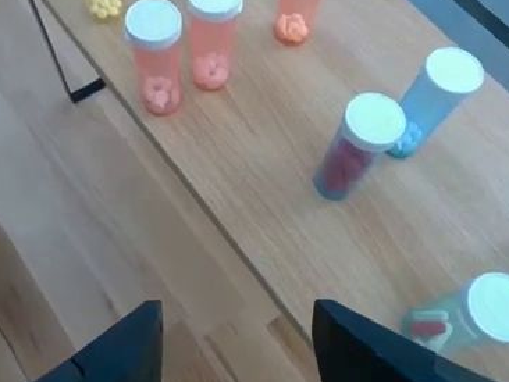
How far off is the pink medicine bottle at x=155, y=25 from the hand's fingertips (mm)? 157 mm.
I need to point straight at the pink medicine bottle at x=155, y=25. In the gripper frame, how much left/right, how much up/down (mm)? Left by 33 mm, up by 76 mm.
